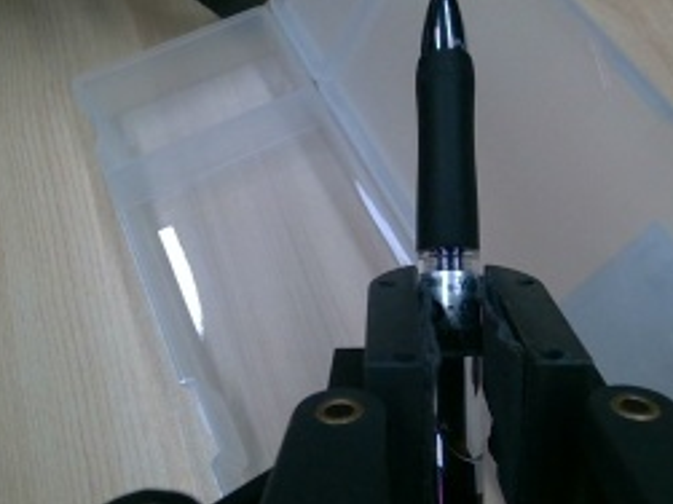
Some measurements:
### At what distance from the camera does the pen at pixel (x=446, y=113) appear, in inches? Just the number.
3.9

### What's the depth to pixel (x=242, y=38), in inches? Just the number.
9.0

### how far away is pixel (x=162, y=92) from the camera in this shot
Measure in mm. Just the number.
222

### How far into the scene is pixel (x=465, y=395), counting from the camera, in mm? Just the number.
88

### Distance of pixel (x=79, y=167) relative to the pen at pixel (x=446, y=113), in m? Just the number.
0.156

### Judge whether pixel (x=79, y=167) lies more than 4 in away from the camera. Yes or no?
yes

